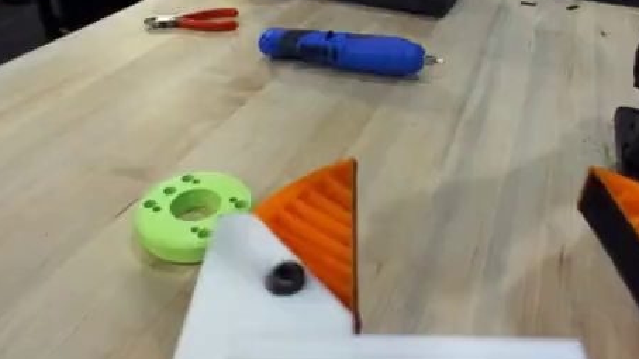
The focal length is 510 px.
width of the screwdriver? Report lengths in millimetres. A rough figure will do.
Approx. 42 millimetres.
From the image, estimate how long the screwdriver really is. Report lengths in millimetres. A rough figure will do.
Approx. 231 millimetres.
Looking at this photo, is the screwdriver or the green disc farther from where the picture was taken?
The screwdriver.
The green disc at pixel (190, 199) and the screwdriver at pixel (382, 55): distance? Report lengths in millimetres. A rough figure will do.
Approx. 292 millimetres.
